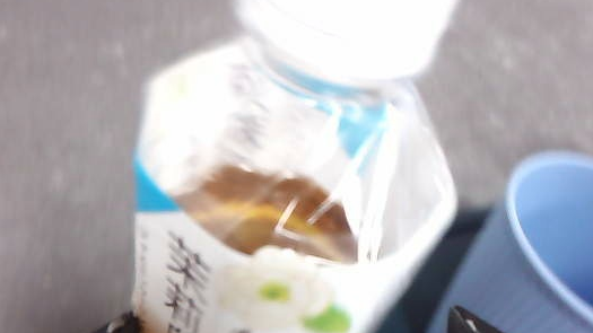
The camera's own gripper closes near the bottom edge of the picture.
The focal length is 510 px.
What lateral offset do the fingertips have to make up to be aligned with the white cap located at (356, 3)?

0.009 m to the right

